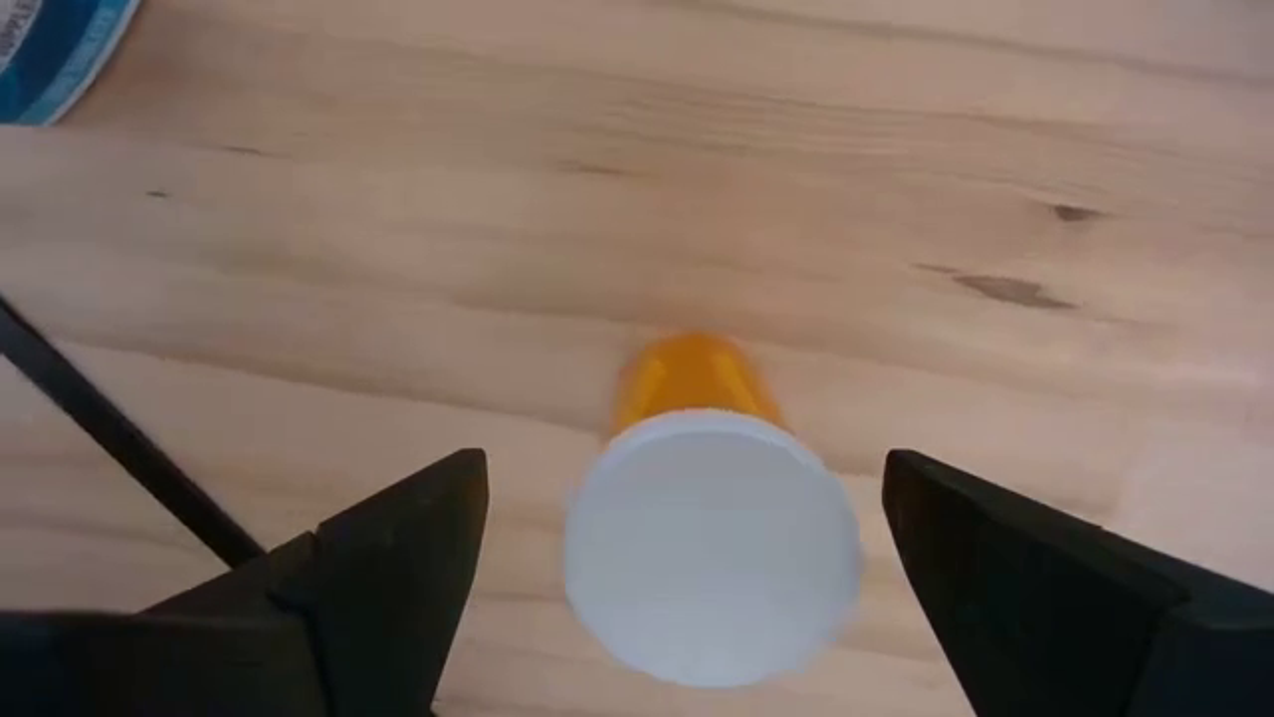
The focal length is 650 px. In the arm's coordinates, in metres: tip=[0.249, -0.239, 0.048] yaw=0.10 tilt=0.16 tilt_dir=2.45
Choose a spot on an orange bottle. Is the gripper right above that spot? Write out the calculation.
Orange bottle: at (711, 538)
Going straight down, the gripper lands at: (694, 470)
Error right in the image ≈ 0.004 m
Error up in the image ≈ -0.003 m
Image right, in the arm's axes = (cos(yaw), sin(yaw)) = (cos(0.10), sin(0.10)) = (0.995, 0.100)
Image up, in the arm's axes = (-sin(yaw), cos(yaw)) = (-0.100, 0.995)
Move = error right · image right + error up · image up = 0.004 · (0.995, 0.100) + (-0.003) · (-0.100, 0.995) = (0.004, -0.003) m
New position = tip + move = (0.249, -0.239) + (0.004, -0.003) = (0.253, -0.242) m
Distance to move = √(0.004² + (-0.003)²) = 0.005 m
Lined up (within 0.02 m)? 0.005 < 0.02, so yes
